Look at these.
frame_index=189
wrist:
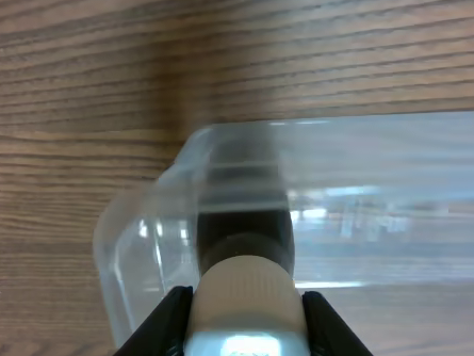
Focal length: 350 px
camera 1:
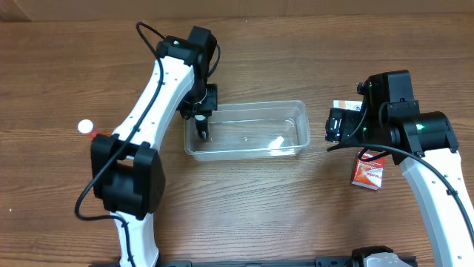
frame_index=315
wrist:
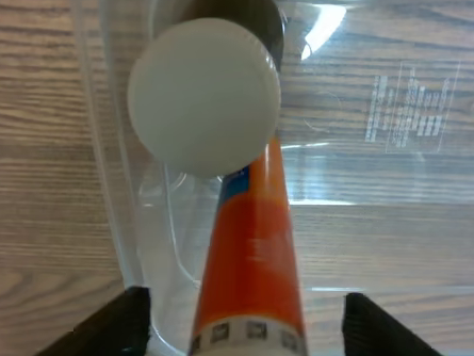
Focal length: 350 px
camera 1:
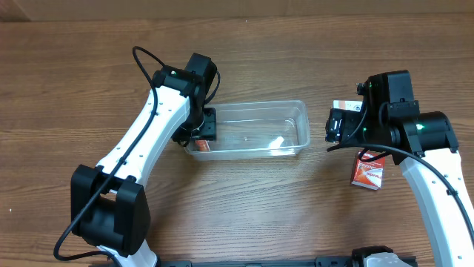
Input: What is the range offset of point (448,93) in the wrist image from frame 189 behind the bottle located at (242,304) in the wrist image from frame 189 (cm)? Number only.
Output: 10
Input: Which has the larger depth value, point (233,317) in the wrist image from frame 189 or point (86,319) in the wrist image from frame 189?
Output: point (86,319) in the wrist image from frame 189
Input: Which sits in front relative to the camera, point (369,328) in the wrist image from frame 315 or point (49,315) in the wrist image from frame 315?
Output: point (369,328) in the wrist image from frame 315
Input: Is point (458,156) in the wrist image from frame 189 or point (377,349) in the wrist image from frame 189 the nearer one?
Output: point (458,156) in the wrist image from frame 189
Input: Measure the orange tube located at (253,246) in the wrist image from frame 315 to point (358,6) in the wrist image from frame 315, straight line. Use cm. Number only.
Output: 13
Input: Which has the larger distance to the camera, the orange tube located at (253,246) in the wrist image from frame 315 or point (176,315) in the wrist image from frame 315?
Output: point (176,315) in the wrist image from frame 315
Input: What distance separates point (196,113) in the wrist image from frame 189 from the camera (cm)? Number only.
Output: 18
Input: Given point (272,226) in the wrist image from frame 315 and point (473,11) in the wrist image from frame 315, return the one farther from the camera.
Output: point (473,11) in the wrist image from frame 315
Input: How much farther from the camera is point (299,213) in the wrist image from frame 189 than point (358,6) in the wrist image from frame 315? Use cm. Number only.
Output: 5
